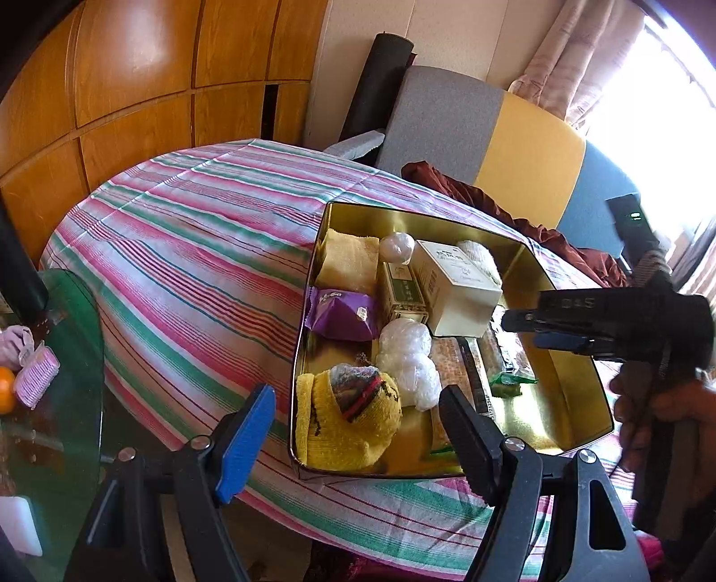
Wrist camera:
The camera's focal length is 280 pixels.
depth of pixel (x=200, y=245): 28.3cm
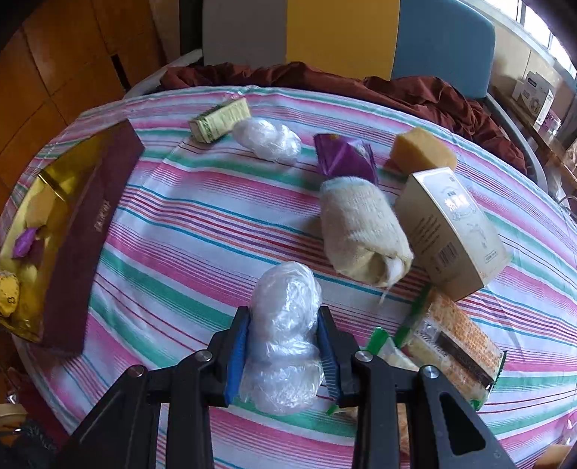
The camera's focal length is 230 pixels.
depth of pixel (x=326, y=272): 16.0cm
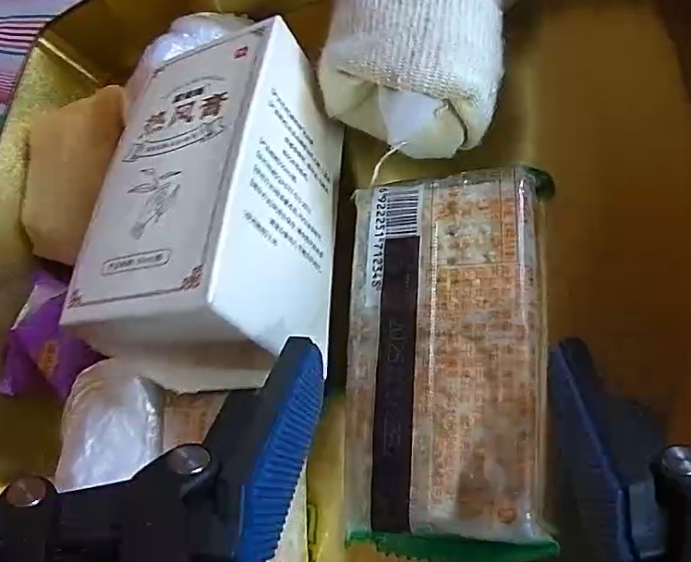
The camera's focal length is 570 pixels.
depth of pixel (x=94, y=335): 13.3cm
